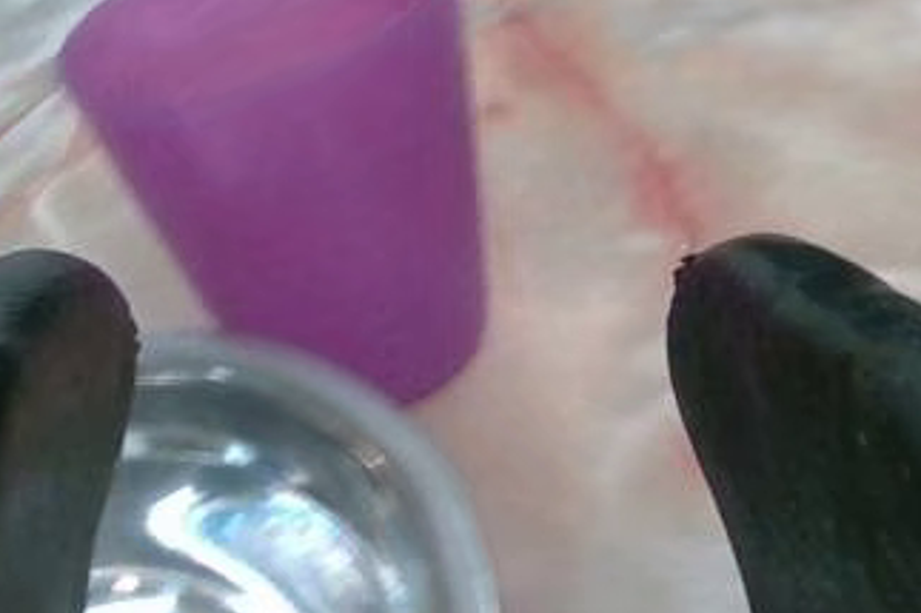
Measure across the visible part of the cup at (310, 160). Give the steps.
True size ~ 6.3 cm
Endpoints: (123, 180), (475, 144)
Apparent size = sqrt((475 - 123)**2 + (180 - 144)**2) = 354 px
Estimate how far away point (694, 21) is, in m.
0.311
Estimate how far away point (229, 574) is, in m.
0.186
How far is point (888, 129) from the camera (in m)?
0.249
